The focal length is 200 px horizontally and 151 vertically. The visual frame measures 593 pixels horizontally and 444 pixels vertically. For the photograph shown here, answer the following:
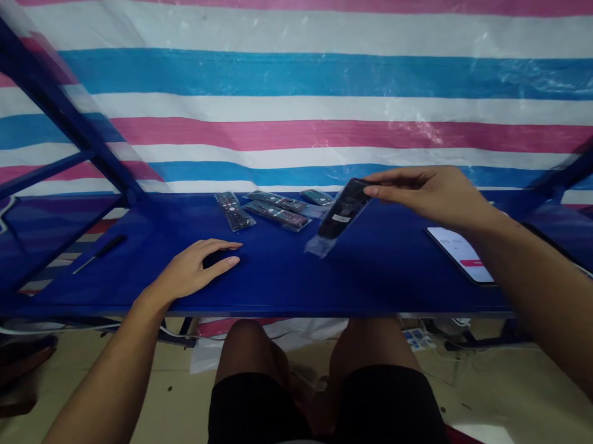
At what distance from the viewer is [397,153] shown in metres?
0.53

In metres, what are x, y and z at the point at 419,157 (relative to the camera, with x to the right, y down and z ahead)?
(0.318, -0.222, 0.538)

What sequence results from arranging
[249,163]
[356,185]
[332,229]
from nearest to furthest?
1. [356,185]
2. [332,229]
3. [249,163]

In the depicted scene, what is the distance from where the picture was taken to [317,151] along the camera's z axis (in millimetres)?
490

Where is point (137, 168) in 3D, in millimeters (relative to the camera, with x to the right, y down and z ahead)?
(-412, -186, 485)

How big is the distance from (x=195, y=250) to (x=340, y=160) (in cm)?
43.9

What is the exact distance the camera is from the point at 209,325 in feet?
3.32

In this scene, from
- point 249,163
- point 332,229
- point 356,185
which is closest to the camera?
point 356,185

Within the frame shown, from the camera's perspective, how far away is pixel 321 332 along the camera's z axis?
3.158 ft

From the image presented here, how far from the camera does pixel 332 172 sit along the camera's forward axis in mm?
532

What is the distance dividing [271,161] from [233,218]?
0.695 feet

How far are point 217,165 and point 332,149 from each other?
29.4cm

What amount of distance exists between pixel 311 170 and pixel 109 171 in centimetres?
51.6

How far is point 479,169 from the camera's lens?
575 mm

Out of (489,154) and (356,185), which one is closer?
(356,185)

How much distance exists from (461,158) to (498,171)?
0.422 feet

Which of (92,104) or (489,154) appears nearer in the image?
(92,104)

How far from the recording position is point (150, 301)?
25.8 cm

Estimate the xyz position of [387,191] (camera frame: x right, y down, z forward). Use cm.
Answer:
(11.1, -5.0, 25.1)

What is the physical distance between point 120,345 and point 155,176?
484 millimetres

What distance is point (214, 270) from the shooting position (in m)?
0.29

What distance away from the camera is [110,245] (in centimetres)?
39.2

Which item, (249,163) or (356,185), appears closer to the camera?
(356,185)
